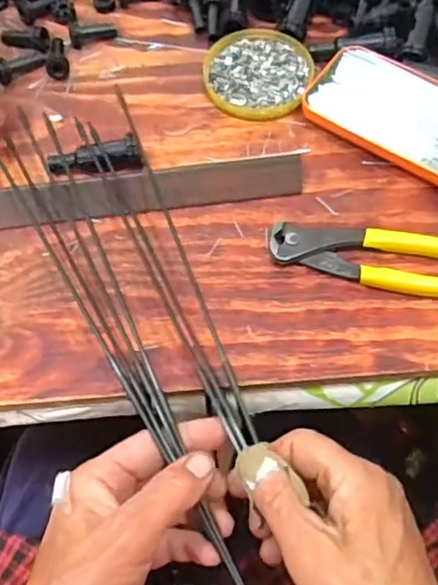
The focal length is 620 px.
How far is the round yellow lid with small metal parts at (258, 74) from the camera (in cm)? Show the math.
Edge pixels: (202, 74), (314, 74)
Real size ≈ 8.7 cm
Size in pixels = 314 − 202 = 112 px
Depth = focal length × real size ÷ size in pixels = 620 × 8.7 ÷ 112 = 48.2 cm
